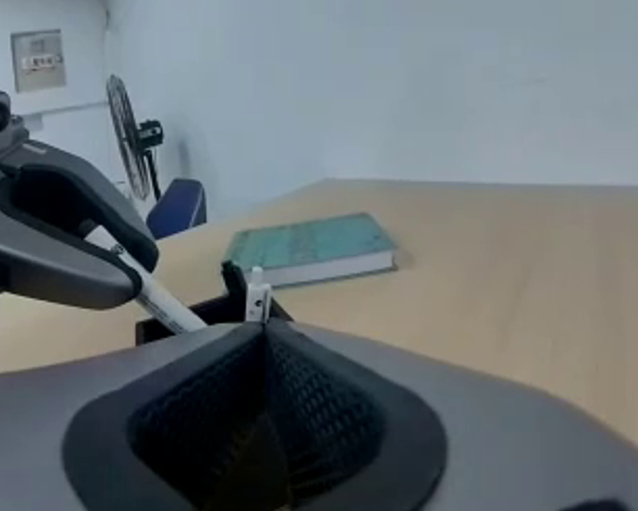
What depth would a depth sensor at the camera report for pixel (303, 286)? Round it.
44 cm.
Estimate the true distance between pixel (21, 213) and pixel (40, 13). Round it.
328 cm.
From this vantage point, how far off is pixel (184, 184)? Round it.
112 cm.
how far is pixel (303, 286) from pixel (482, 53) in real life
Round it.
67 cm.
